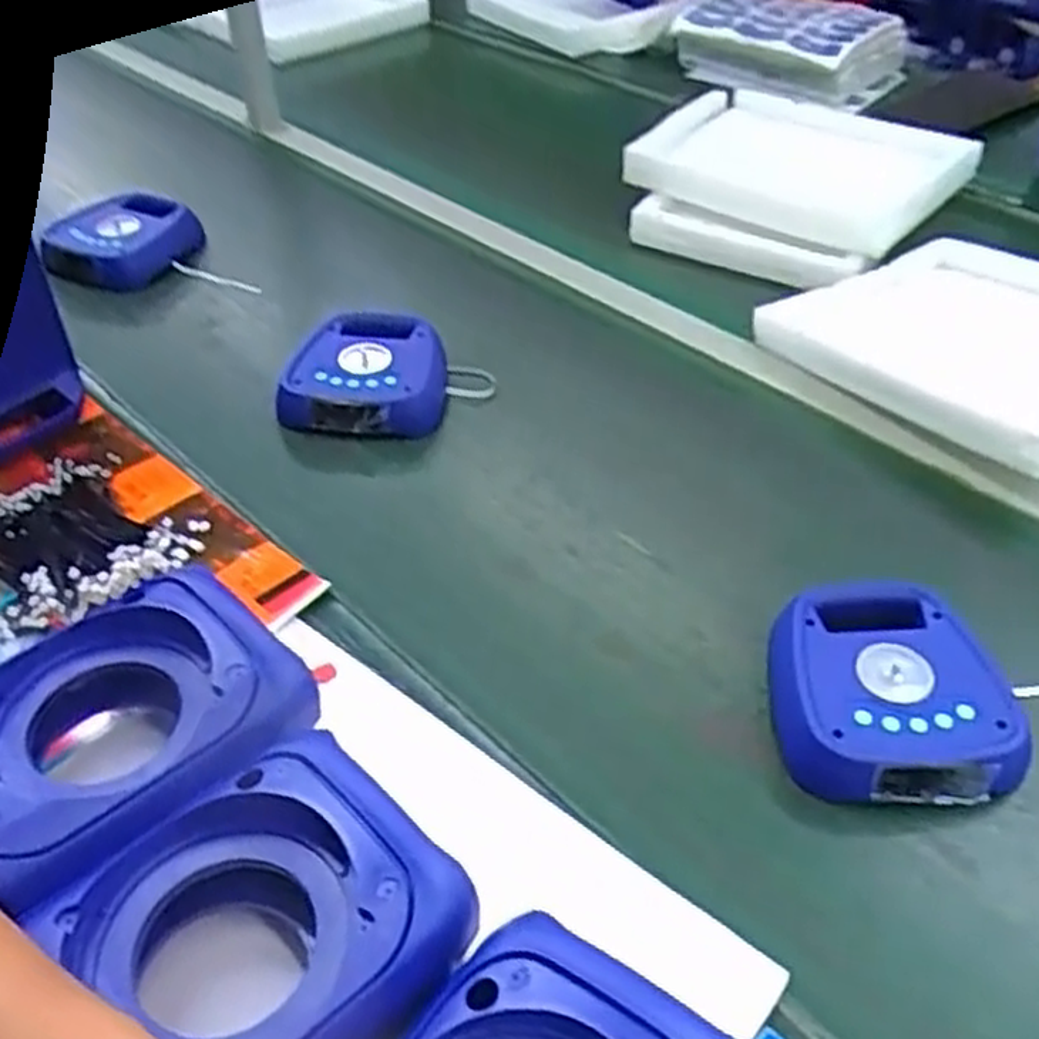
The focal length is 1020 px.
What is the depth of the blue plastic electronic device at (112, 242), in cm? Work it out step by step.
Edge pixels: (45, 268), (196, 215)
Actual size ≈ 18.1 cm
Size in pixels = √((196 - 45)² + (268 - 215)²) = 160 px
Depth = focal length × actual size / size in pixels = 1020 × 18.1 / 160 = 115.4 cm
